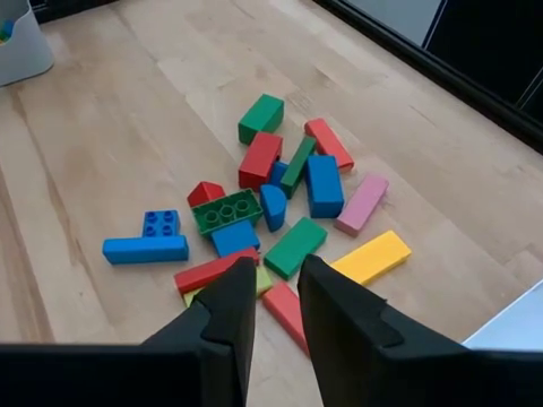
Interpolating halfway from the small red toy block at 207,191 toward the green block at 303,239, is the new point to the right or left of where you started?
Right.
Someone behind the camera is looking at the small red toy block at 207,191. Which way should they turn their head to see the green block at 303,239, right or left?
Right.
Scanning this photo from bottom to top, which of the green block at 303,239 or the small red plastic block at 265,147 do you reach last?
The small red plastic block.
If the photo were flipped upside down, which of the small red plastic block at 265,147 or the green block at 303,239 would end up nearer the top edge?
The green block.
